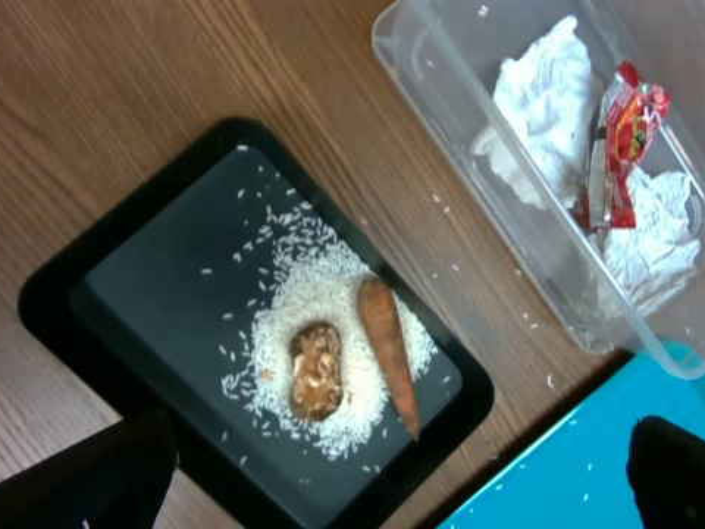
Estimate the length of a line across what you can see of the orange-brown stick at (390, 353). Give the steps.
True span: about 12.7 cm
Opposite edges: (368, 280), (417, 439)
Span in the image = sqrt((417 - 368)^2 + (439 - 280)^2) = 166 px
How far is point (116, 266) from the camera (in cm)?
31.7
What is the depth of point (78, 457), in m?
0.070
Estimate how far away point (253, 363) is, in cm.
33.7
